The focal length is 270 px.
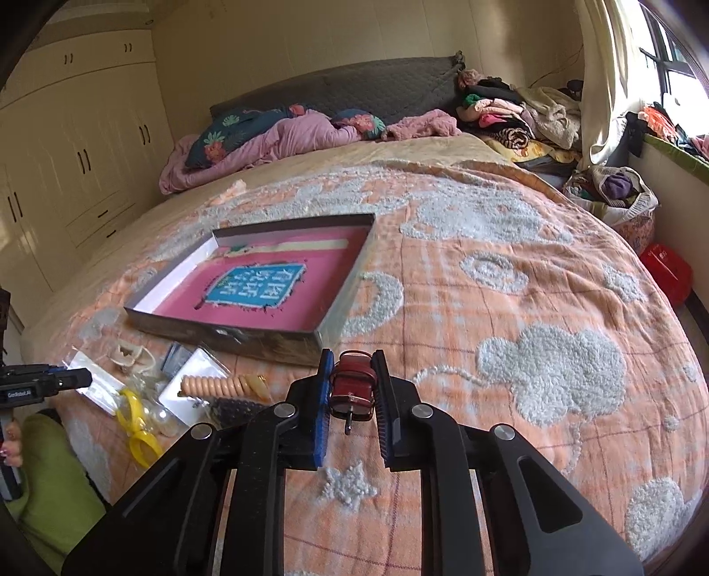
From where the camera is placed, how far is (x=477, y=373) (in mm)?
180

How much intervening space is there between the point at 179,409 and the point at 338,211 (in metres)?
0.42

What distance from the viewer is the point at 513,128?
112.1cm

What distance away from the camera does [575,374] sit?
0.15m

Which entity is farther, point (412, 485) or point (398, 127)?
point (398, 127)

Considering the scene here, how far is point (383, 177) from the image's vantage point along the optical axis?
668 millimetres

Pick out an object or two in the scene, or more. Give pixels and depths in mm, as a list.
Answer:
- small dark-red barrel-shaped trinket [352, 388]: 91 mm

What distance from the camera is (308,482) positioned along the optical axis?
0.456 feet

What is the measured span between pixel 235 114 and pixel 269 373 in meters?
1.78

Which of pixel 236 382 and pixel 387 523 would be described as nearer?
pixel 387 523

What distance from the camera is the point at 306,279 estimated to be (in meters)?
0.32

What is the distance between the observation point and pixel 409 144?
1.09 m

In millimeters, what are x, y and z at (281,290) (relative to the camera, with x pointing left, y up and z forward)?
(81, 1, 305)

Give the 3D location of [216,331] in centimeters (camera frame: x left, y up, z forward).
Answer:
(12.1, -3.6, 21.8)

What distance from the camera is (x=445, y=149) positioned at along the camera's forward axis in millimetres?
946

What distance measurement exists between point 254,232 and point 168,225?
22.88 inches

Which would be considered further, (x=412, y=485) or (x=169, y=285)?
(x=169, y=285)

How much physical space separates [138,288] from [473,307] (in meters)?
0.56
